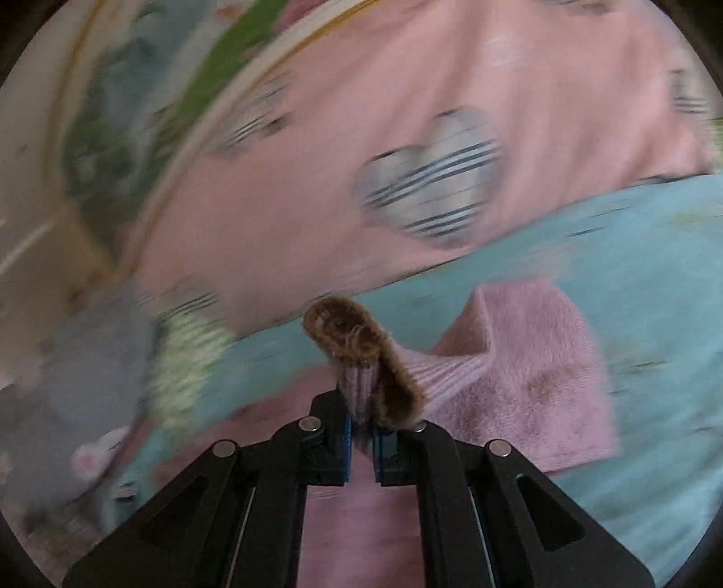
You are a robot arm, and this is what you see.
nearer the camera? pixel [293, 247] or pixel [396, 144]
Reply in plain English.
In the comparison between pixel [293, 247] and pixel [396, 144], the closer to the camera is pixel [396, 144].
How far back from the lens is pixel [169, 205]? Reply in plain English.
The estimated depth of pixel [169, 205] from the camera is 48.1 centimetres.
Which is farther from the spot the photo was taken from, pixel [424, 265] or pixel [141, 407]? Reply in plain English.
Of pixel [424, 265] and pixel [141, 407], the one sitting further away is pixel [141, 407].
